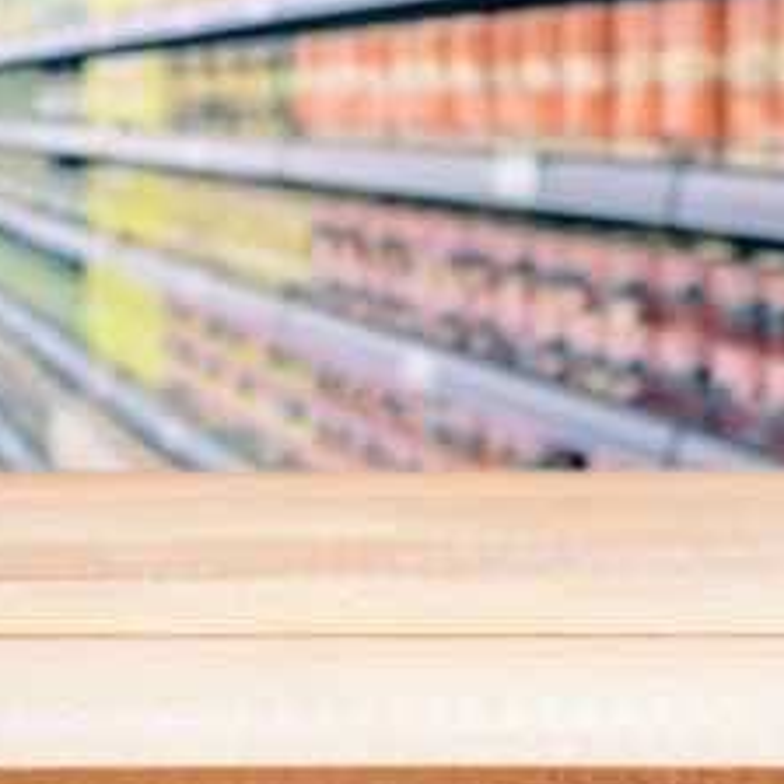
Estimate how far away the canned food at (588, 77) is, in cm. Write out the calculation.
Edge pixels: (585, 4), (585, 150)
Real size ≈ 18.7 cm
Size in pixels = 150 − 4 = 146 px
Focal length ≈ 1800 px
Depth = focal length × real size / size in pixels = 1800 × 18.7 / 146 = 230.5 cm
